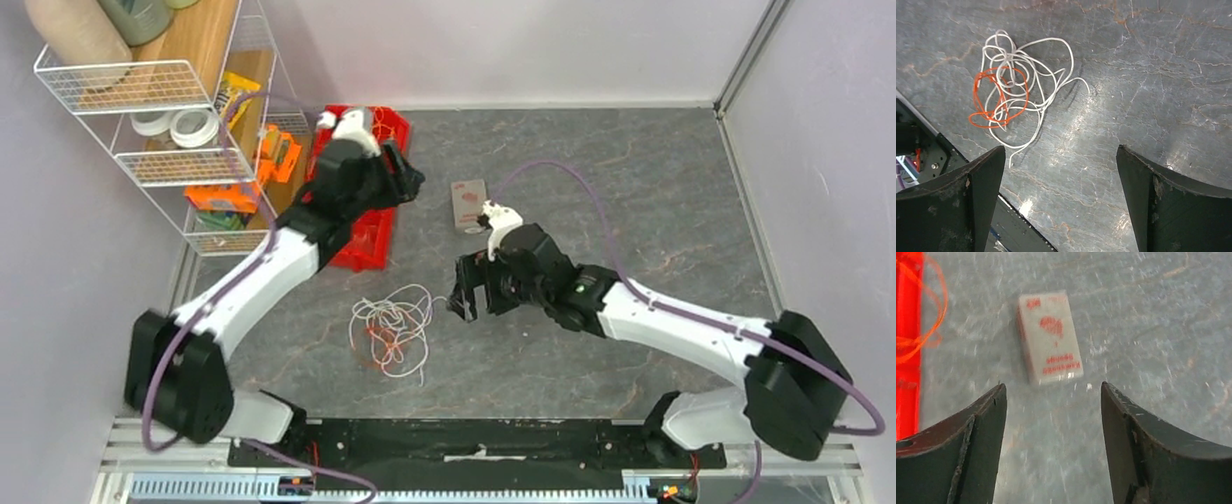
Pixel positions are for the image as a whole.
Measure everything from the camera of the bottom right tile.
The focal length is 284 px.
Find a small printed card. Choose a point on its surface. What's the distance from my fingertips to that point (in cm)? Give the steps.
Where the fingertips would meet: at (1052, 392), depth ≈ 14.9 cm
Small printed card: at (1049, 336), depth ≈ 35.2 cm
Ahead = object depth - fingertip depth = 35.2 - 14.9 = 20.3 cm
Right of the fingertips ≈ -0.7 cm
Down from the fingertips ≈ -4.2 cm
Total distance = √(ahead² + right² + down²) = √(20.3² + (-0.7)² + (-4.2)²) = 20.7 cm
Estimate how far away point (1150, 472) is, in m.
0.07
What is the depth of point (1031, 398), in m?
0.35
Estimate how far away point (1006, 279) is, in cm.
36.9
